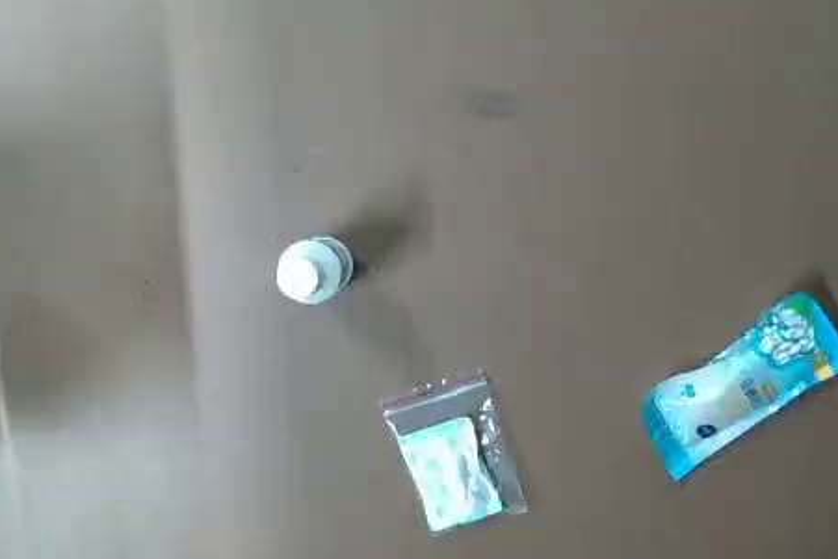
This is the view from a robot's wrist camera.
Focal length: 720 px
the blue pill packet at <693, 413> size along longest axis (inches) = 7
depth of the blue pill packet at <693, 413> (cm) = 59
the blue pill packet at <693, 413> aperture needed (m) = 0.07
